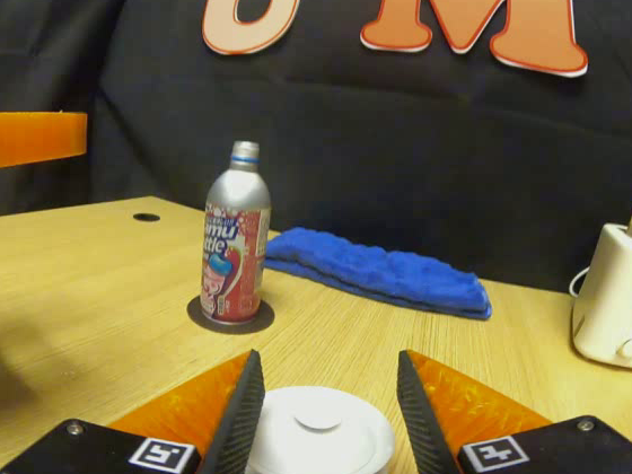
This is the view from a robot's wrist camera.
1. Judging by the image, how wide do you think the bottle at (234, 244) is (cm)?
6.1
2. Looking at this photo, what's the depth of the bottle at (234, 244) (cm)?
32.9
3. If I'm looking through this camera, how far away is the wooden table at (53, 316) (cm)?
27.4
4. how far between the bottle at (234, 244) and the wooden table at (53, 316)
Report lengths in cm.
22.1
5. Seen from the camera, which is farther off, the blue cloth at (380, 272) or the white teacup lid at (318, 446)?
blue cloth
